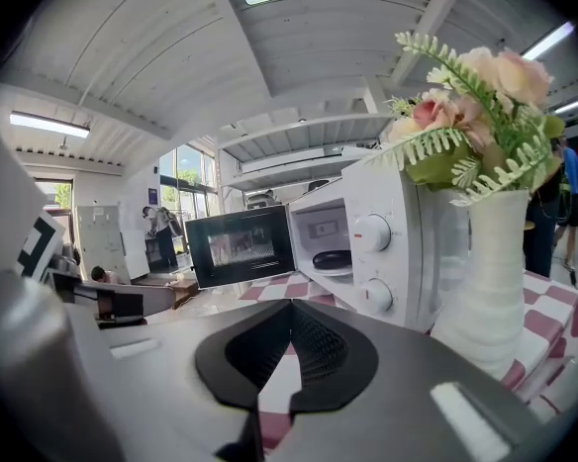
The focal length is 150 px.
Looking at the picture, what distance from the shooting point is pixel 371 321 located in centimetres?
7.1

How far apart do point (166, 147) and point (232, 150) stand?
1.839 m

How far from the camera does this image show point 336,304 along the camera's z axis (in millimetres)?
304

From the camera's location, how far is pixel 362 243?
0.145m

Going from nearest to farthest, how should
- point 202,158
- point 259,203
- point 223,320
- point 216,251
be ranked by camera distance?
point 223,320
point 216,251
point 259,203
point 202,158

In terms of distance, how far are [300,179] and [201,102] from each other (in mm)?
1930

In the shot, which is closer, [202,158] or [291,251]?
[291,251]

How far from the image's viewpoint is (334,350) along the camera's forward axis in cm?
6.3

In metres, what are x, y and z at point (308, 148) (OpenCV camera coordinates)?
(0.252, -1.088, 1.812)

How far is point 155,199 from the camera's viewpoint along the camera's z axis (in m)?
3.337

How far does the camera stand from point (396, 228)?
4.65 inches

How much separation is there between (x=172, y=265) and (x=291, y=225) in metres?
3.862

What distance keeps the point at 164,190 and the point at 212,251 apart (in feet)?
16.143

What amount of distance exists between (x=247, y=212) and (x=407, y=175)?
1.468 ft

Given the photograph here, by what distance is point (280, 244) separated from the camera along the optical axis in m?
0.511

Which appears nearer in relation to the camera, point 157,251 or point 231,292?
point 231,292

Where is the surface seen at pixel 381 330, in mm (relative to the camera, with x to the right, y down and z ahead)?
(47, 52, 61)

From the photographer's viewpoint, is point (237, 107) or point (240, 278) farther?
point (237, 107)

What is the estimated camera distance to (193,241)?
452 millimetres

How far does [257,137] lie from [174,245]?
142.13 inches

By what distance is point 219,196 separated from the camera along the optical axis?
1428 millimetres

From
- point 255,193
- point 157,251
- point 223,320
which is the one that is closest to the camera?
point 223,320

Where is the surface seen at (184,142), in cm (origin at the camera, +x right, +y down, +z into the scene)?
(-184.7, -153.8, 208.9)
